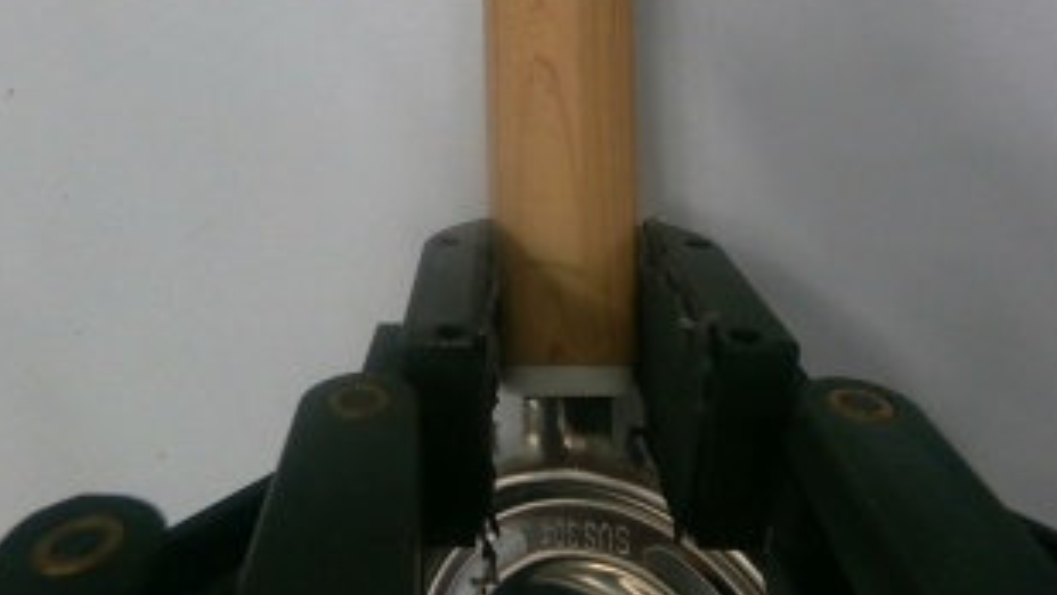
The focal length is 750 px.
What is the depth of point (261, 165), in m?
0.130
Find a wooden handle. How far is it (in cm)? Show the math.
Pixel: (559, 1)
Edges: (492, 105), (632, 102)
Size in the image = sqrt((632 - 492)^2 + (105 - 102)^2) = 140 px
Real size ≈ 1.7 cm
Distance = focal length * real size / size in the image = 750 * 1.7 / 140 = 9.1 cm
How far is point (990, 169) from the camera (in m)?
0.108
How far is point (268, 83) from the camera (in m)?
0.131
